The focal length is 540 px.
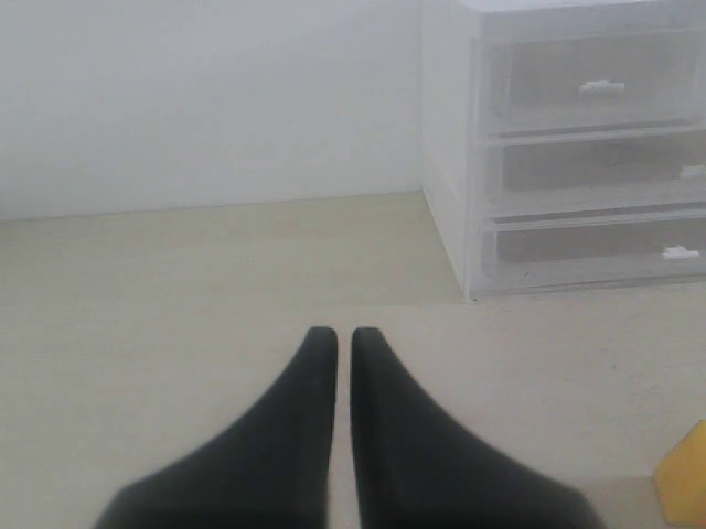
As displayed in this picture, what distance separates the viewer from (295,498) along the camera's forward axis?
2.10 inches

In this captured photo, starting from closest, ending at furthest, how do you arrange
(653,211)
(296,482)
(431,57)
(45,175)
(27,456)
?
(296,482) < (27,456) < (653,211) < (431,57) < (45,175)

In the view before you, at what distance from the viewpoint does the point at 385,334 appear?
0.464 meters

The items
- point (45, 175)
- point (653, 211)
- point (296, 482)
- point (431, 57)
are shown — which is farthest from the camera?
point (45, 175)

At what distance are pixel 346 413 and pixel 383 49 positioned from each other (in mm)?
553

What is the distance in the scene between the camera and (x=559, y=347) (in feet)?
1.437

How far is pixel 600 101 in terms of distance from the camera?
0.418m

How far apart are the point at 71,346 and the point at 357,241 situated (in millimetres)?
296

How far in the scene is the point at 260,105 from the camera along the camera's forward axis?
630 mm

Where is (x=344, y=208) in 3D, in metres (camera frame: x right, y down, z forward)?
(-0.008, -0.039, 0.679)

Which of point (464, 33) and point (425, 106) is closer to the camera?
point (464, 33)

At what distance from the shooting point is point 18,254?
2.087 ft

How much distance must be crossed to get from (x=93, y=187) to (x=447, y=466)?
0.708m

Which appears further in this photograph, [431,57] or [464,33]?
[431,57]

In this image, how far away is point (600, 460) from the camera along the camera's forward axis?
0.346m

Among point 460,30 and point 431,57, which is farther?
point 431,57

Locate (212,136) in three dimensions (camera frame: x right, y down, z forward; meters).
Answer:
(-0.165, -0.124, 0.648)

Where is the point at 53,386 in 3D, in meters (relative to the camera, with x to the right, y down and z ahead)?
(-0.237, 0.117, 0.437)

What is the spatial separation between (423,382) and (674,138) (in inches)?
10.90

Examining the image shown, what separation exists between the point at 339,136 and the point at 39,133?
350 mm

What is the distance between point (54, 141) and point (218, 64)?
0.222 metres

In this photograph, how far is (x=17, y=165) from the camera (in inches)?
26.06

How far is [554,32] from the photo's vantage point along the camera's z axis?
0.380 metres
